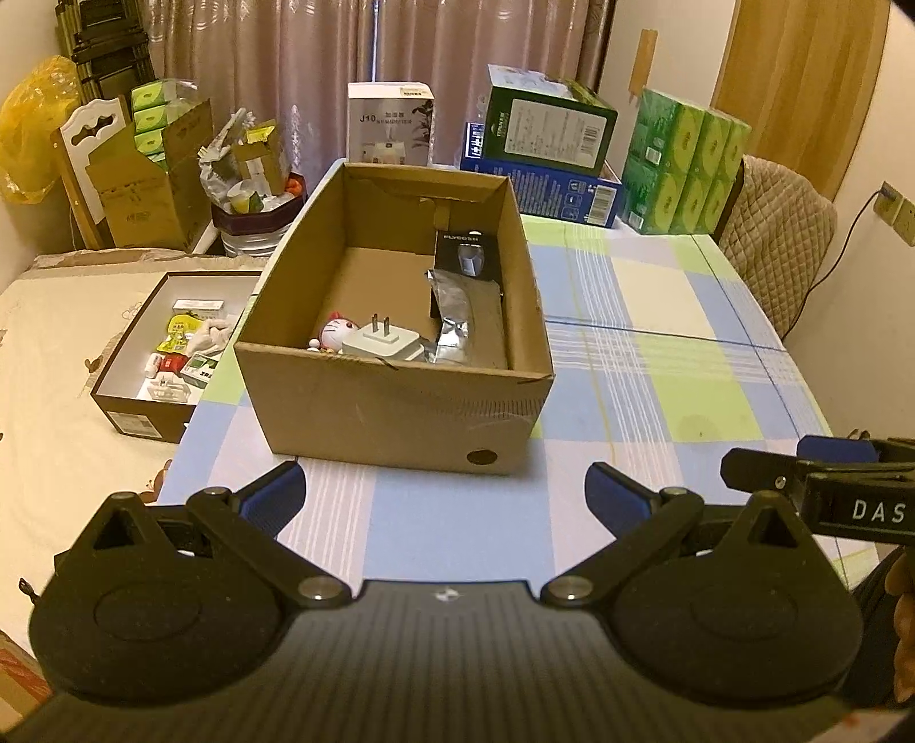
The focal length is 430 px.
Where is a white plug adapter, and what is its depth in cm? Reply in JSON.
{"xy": [386, 342], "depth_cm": 36.0}
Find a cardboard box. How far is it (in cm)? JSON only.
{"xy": [354, 256], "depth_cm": 54.6}
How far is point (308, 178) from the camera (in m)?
1.57
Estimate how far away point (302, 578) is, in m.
0.06
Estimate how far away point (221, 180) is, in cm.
98.9
